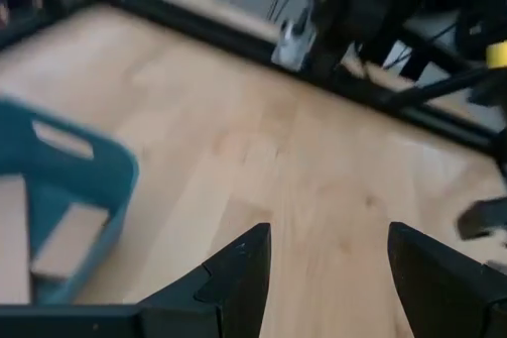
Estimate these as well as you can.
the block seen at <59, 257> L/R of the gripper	Left.
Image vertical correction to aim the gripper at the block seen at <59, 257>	Down.
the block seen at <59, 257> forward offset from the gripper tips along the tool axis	11 centimetres.
